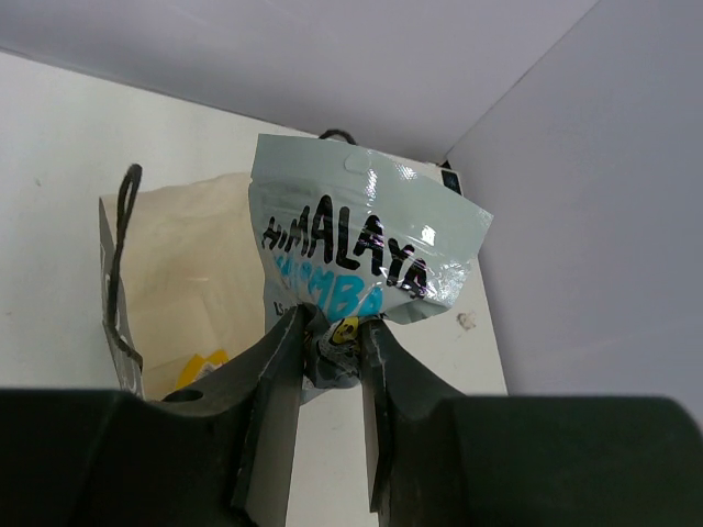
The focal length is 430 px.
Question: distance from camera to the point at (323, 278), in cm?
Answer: Estimated at 12.7 centimeters.

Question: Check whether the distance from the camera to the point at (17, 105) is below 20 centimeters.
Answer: No.

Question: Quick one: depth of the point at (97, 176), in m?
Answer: It's 0.449 meters away.

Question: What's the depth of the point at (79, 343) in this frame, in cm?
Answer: 38.0 centimeters or so.

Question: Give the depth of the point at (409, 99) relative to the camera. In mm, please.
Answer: 628 millimeters or so.

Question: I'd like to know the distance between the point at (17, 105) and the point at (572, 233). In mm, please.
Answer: Roughly 637 millimeters in a straight line.

